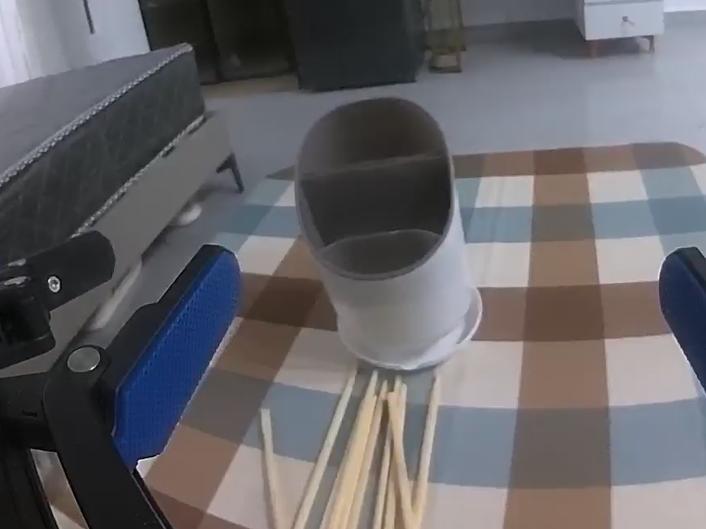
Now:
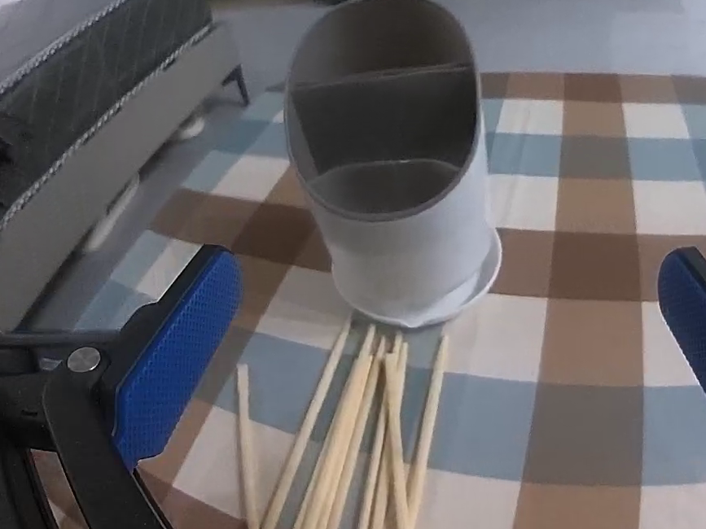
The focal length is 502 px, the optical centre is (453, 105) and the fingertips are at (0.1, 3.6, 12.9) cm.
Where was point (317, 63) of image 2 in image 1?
[318, 156]
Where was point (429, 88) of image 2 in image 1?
[410, 174]
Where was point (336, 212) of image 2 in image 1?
[342, 274]
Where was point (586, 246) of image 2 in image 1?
[556, 297]
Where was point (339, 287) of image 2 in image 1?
[344, 340]
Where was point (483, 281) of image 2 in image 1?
[466, 331]
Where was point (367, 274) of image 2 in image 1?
[369, 326]
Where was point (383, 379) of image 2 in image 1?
[386, 414]
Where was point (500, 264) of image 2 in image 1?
[481, 317]
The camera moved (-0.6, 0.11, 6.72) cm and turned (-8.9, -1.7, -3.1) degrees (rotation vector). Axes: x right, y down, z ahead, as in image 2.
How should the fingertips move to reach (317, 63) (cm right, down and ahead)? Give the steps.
Same point in image 1: (318, 156)
Lens distortion: small
Without the rotation = (318, 156) rotated by (8.9, 1.7, 3.1) degrees = (334, 71)
Parallax in x = 334 − 317 = 17 px
Pixels from centre = 334 − 453 = -119 px
Depth = (focal length × move right − pixels from centre × move ahead) / parallax = (502 × (-0.6) − (-119) × 6.72) / 17 = (-301.2 − (-799.68)) / 17 = 498.48 / 17 = 29.3 cm
Right of the camera ≈ -8.2 cm
Down from the camera ≈ -2.5 cm
From the fingertips = (right, down, depth) − fingertips = (-8.2, -2.5, 29.3) − (0.1, 3.6, 12.9) = (-8.3, -6.1, 16.4) cm
Would closing now pinch that exact spot? no
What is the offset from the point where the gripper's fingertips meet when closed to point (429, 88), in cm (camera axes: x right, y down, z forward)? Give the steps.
Same point in image 1: (410, 174)
Lens distortion: small
Without the rotation = (410, 174) rotated by (8.9, 1.7, 3.1) degrees = (424, 94)
Parallax in y = 94 − 88 = 6 px, too small to triangulate
Estimated depth ≈ 28.2 cm
Right of the camera = (x − centre x) × depth / focal length = (429 − 453) × 28.2 / 502 = -1.3 cm
Down from the camera = (y − centre y) × depth / focal length = (88 − 105) × 28.2 / 502 = -1.0 cm
From the fingertips = (right, down, depth) − fingertips = (-1.3, -1.0, 28.2) − (0.1, 3.6, 12.9) = (-1.4, -4.6, 15.3) cm
Would closing now pinch that exact spot? no
